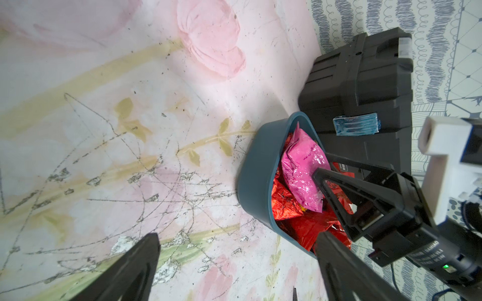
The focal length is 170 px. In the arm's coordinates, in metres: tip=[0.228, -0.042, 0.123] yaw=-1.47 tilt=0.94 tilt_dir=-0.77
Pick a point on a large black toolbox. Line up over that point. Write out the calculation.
Large black toolbox: pixel (359, 82)
Spot straight below the gripper: (161, 207)
Error right in the image ~ 0.285 m
Error up in the image ~ 0.170 m
Image right, in the arm's axes = (cos(yaw), sin(yaw)) = (cos(-1.47), sin(-1.47)) = (0.101, -0.995)
Image up, in the arm's axes = (-sin(yaw), cos(yaw)) = (0.995, 0.101)
Move = error right * image right + error up * image up = 0.285 * (0.101, -0.995) + 0.170 * (0.995, 0.101) = (0.198, -0.266) m
New position = tip + move = (0.228, -0.042) + (0.198, -0.266) = (0.426, -0.308) m
Distance to move = sqrt(0.198**2 + (-0.266)**2) = 0.332 m
Lined up already (within 0.02 m)? 0.332 >= 0.02, so no
